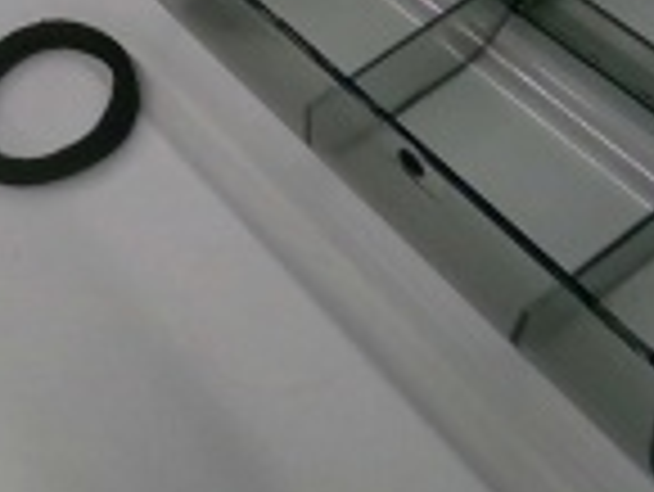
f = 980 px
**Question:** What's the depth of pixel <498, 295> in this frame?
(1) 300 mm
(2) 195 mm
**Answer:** 2

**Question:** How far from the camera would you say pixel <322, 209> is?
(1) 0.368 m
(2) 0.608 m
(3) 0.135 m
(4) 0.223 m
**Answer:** 4

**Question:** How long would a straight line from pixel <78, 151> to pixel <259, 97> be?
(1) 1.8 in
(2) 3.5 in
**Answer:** 1

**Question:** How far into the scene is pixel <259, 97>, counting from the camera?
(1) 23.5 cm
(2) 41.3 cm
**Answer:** 1

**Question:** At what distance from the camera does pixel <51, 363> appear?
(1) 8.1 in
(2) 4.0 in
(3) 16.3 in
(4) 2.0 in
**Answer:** 1

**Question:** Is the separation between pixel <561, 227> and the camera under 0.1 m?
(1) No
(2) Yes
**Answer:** 1

